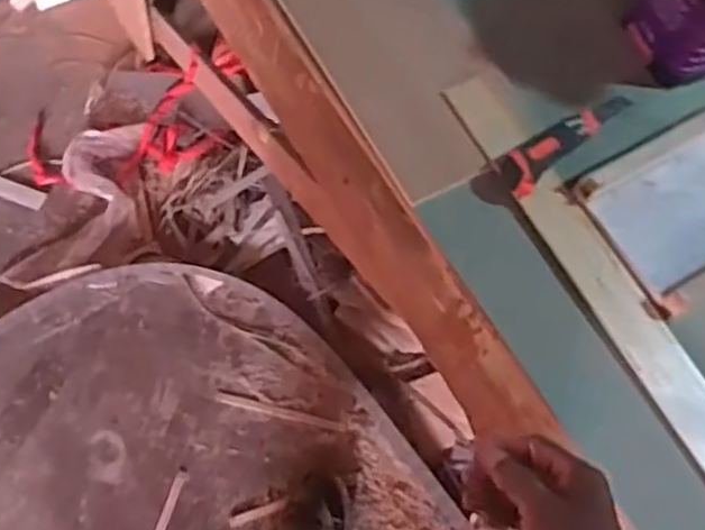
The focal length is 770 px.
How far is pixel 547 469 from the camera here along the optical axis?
0.60m

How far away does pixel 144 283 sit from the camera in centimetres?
152.6

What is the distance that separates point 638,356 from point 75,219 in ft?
3.83

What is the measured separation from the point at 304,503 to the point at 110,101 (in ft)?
3.02

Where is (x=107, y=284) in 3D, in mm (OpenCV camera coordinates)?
(-496, 40, 1519)

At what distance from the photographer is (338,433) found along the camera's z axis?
1.50m

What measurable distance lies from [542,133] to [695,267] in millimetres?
188

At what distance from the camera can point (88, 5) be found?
176.1cm

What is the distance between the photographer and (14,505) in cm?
137.7

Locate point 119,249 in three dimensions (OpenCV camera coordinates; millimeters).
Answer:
(-486, -31, 1562)

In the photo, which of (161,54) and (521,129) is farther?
(161,54)

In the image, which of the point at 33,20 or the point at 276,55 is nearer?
the point at 276,55

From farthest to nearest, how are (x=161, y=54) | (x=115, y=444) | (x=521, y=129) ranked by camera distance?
(x=161, y=54) → (x=115, y=444) → (x=521, y=129)

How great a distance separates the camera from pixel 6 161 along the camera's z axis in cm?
159.8

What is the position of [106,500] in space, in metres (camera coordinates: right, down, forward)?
(-0.447, 0.422, 1.400)

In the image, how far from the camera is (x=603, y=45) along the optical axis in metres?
0.86

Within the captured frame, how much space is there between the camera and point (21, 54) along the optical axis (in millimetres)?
1703

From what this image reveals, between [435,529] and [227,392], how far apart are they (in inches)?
17.62

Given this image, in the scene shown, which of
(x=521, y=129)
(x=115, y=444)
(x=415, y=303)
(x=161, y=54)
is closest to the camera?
(x=521, y=129)

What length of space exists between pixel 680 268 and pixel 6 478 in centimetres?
118.9

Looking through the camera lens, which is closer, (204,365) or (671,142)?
(671,142)

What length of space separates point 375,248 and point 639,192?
31.1 cm

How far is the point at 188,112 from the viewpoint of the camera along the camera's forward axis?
1.64 meters
